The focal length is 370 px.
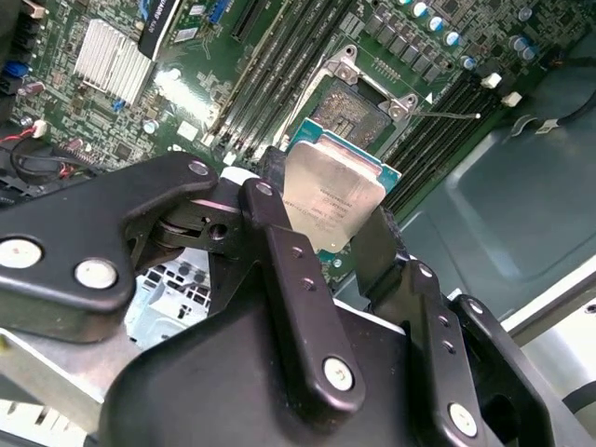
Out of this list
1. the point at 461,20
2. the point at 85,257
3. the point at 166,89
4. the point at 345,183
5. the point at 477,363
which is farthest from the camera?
the point at 166,89

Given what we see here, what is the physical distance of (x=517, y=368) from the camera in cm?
9.3

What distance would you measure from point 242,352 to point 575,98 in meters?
0.254

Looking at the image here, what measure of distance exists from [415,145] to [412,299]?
20.3cm

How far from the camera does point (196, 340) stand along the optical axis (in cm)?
6.1

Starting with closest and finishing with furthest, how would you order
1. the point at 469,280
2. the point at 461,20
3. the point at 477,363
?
1. the point at 477,363
2. the point at 469,280
3. the point at 461,20

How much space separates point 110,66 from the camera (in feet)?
0.835

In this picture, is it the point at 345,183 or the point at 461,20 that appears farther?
the point at 461,20

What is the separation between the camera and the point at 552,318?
0.164 m

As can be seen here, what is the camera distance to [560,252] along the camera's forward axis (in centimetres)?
17.4

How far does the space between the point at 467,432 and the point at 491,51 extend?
25.6 centimetres

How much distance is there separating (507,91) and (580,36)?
5.6 centimetres

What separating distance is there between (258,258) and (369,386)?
0.036 meters

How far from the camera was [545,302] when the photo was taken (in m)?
0.161

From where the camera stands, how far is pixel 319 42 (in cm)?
24.7

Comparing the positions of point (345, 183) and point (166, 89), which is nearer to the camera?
point (345, 183)

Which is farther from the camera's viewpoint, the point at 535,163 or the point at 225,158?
the point at 225,158

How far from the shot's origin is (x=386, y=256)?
5.20 inches

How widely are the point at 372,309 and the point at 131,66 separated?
234mm

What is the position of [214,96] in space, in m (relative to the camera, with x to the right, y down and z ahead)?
(-0.060, -0.092, 0.269)

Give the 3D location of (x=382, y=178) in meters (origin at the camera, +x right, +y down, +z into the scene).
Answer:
(0.034, -0.017, 0.147)

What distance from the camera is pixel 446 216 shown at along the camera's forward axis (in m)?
0.268

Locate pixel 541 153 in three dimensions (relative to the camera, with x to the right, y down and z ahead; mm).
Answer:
(150, -42, 224)
